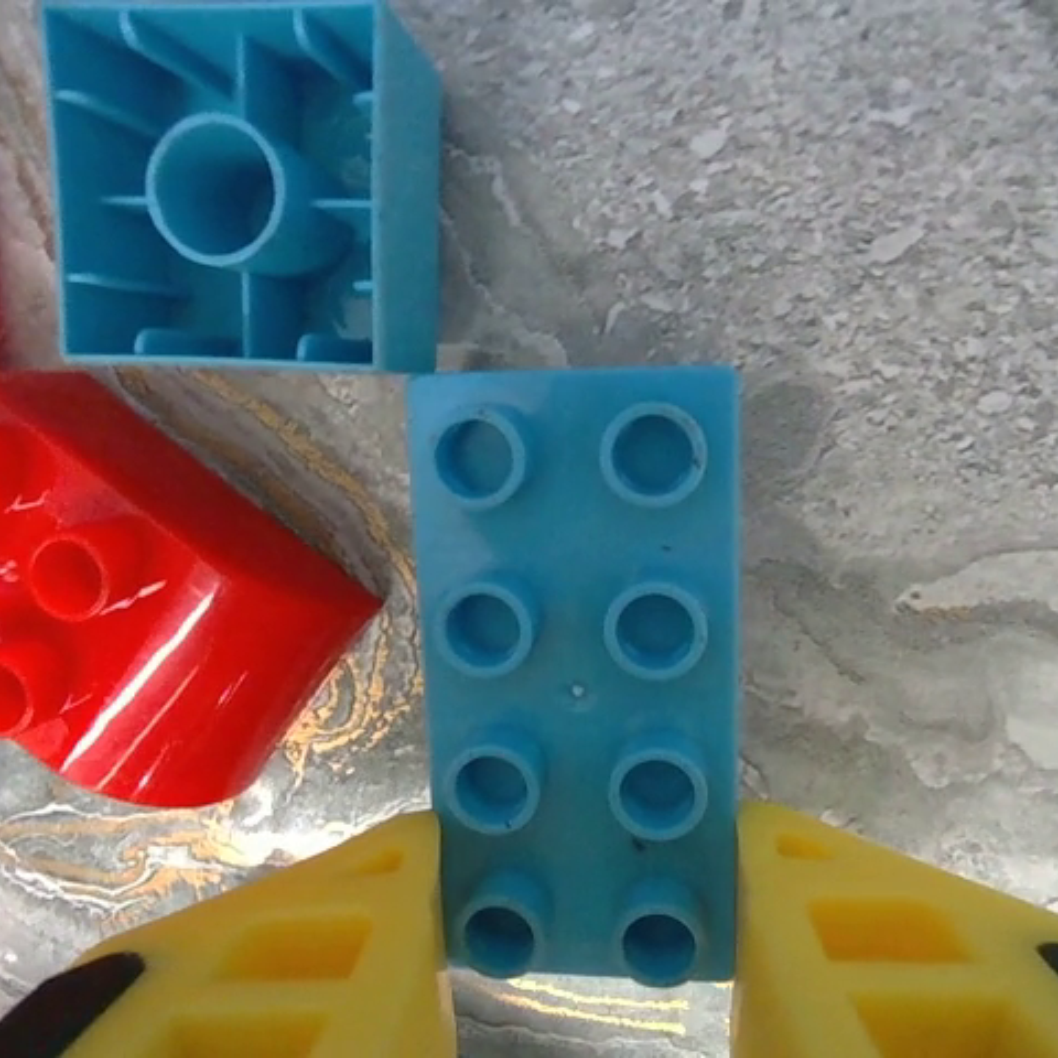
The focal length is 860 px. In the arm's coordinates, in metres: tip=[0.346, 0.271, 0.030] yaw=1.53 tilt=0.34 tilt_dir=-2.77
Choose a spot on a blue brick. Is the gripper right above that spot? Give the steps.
Blue brick: pixel (576, 640)
Going straight down, the gripper lands at: (588, 855)
Error right in the image ≈ 0.001 m
Error up in the image ≈ 0.027 m
Image right, in the arm's axes = (cos(yaw), sin(yaw)) = (cos(1.53), sin(1.53)) = (0.041, 0.999)
Image up, in the arm's axes = (-sin(yaw), cos(yaw)) = (-0.999, 0.041)
Move = error right · image right + error up · image up = 0.001 · (0.041, 0.999) + 0.027 · (-0.999, 0.041) = (-0.027, 0.002) m
New position = tip + move = (0.346, 0.271) + (-0.027, 0.002) = (0.319, 0.273) m
Distance to move = √((-0.027)² + 0.002²) = 0.027 m
Lined up (within 0.02 m)? 0.027 ≥ 0.02, so no
